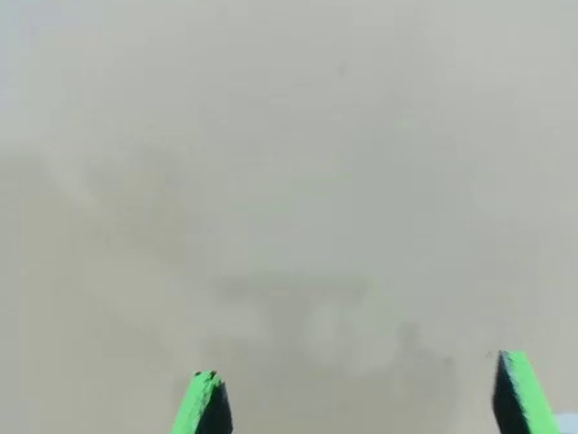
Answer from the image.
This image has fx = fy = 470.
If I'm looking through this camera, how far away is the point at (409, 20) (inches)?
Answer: 11.8 in
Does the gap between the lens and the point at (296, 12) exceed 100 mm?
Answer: yes
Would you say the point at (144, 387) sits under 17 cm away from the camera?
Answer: no
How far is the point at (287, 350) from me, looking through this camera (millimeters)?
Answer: 233 mm
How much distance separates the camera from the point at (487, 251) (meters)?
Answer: 0.256 m
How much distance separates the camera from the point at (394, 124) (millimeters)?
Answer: 276 mm
